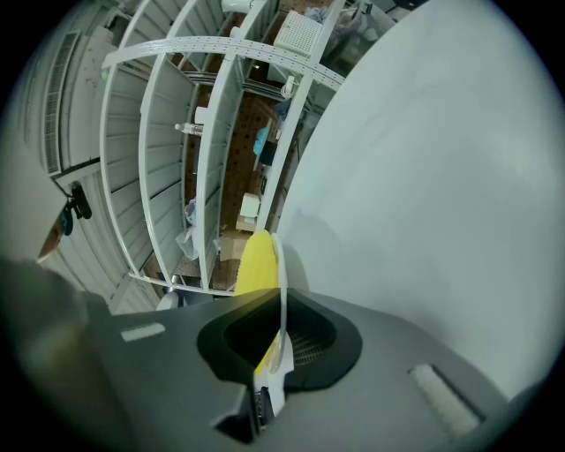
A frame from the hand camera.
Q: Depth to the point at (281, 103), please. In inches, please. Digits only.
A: 25.1
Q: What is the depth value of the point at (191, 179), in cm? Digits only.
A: 119.1
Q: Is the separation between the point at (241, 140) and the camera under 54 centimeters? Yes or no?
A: no
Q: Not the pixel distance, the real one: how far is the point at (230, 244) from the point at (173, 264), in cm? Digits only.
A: 84.9
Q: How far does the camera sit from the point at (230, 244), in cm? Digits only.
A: 100.5
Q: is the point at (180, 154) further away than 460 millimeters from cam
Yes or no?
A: yes
